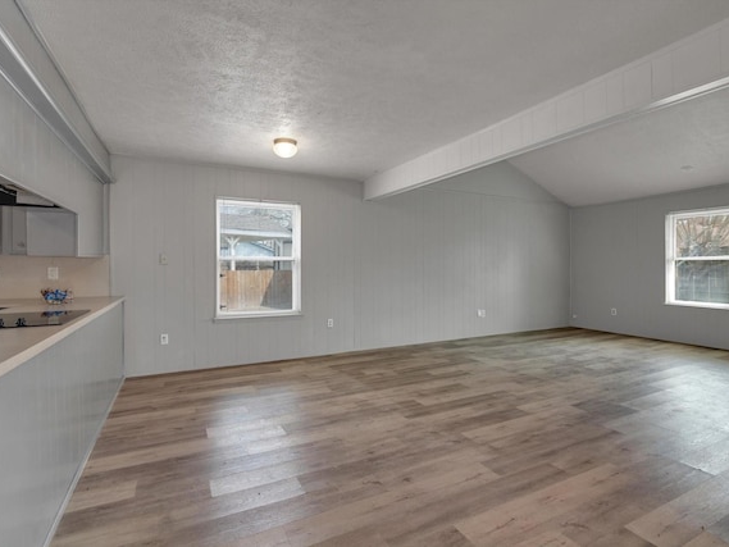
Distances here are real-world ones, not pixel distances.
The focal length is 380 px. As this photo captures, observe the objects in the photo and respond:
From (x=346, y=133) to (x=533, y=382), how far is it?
3.30 meters

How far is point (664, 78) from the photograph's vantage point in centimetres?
231

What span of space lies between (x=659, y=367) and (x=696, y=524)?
3618 millimetres

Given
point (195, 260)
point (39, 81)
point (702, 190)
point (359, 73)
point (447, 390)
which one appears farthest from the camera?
point (702, 190)

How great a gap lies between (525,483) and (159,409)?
119 inches

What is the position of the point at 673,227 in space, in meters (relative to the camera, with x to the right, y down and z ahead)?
(5.23, -0.78, 6.53)

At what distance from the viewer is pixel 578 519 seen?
1956 mm

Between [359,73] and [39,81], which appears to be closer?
[39,81]

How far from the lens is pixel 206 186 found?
476cm

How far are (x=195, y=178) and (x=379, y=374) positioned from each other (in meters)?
3.27

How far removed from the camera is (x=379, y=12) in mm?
1957

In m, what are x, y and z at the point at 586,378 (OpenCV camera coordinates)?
(2.51, 1.19, 4.37)

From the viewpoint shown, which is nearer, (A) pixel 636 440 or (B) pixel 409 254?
(A) pixel 636 440

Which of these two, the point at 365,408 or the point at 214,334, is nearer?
the point at 365,408

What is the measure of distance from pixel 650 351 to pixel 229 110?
6451 mm

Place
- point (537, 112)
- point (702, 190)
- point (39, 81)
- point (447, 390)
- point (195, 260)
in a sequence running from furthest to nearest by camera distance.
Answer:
point (702, 190) → point (195, 260) → point (447, 390) → point (537, 112) → point (39, 81)

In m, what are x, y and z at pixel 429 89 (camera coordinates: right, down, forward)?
(0.48, -1.35, 2.81)

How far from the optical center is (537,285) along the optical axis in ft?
24.8

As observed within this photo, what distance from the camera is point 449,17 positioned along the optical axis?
6.60 feet

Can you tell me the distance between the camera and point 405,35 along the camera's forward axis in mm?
2158

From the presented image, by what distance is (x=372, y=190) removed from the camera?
5.51 meters

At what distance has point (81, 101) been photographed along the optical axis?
295 cm

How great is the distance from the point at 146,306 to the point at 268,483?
3.09 meters
